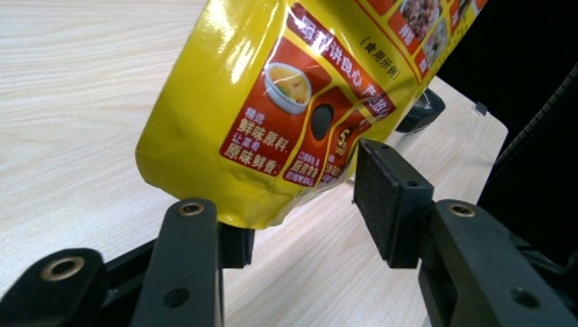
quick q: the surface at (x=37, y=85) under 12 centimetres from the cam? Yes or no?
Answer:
no
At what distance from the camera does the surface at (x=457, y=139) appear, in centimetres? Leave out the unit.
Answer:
41.4
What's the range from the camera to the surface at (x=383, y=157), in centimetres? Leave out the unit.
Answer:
9.1
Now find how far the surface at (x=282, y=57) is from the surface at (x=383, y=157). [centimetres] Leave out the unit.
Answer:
4.2
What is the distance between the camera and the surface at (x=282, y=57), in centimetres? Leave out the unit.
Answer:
7.8
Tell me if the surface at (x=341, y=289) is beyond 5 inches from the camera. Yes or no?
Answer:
yes
